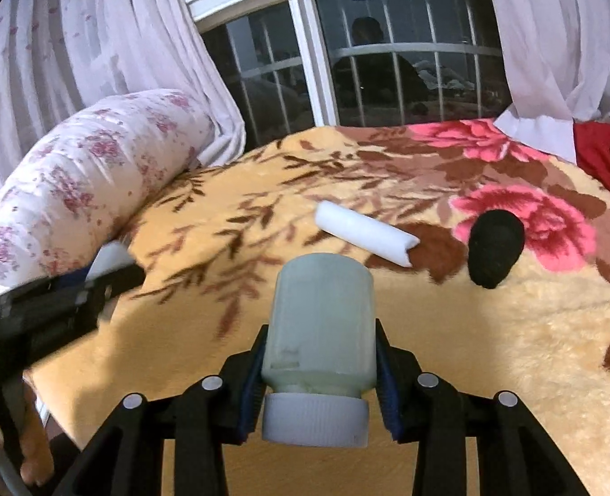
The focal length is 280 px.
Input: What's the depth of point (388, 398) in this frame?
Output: About 7.3 centimetres
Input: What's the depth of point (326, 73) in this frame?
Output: About 52.6 centimetres
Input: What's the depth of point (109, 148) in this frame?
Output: About 38.4 centimetres
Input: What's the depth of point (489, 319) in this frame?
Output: About 16.3 centimetres
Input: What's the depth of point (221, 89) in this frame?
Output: About 57.7 centimetres
